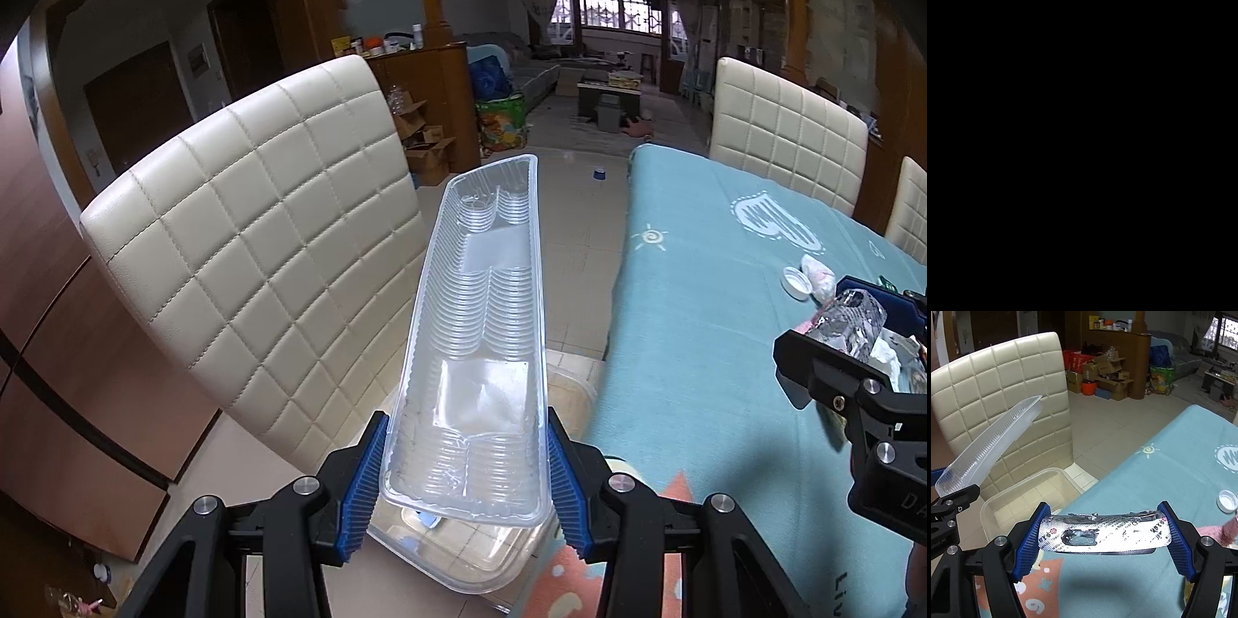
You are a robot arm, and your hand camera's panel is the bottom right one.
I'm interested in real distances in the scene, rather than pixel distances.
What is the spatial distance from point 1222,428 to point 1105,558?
44.5 cm

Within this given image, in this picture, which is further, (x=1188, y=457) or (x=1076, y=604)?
(x=1188, y=457)

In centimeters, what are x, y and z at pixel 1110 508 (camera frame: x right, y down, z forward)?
(3.5, 6.0, 24.4)

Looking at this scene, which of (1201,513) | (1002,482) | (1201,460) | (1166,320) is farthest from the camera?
(1166,320)

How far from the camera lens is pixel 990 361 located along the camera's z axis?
1.173ft

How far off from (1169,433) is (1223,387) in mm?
2904

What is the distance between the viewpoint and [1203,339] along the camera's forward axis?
350.6 centimetres

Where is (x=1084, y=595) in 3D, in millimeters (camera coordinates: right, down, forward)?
(-4, 145, 163)

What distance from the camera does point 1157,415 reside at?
184.0 cm

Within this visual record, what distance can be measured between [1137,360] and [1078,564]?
218.8 centimetres

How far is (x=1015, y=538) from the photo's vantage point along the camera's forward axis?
7.9 cm

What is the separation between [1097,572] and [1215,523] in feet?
0.60

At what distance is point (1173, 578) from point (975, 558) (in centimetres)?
20.5

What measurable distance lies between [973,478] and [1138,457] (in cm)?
26.2

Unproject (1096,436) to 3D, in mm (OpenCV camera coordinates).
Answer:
(108, -254, 1610)

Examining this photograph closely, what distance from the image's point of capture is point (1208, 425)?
38.3cm

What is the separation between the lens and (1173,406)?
2.01 m

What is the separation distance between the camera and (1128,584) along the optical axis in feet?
0.55

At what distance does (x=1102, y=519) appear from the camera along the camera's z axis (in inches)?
3.88

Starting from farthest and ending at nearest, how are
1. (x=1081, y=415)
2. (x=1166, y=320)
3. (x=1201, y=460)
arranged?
(x=1166, y=320), (x=1081, y=415), (x=1201, y=460)

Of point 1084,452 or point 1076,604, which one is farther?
point 1084,452

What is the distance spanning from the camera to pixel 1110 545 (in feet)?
0.29

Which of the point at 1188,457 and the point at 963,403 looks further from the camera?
the point at 963,403
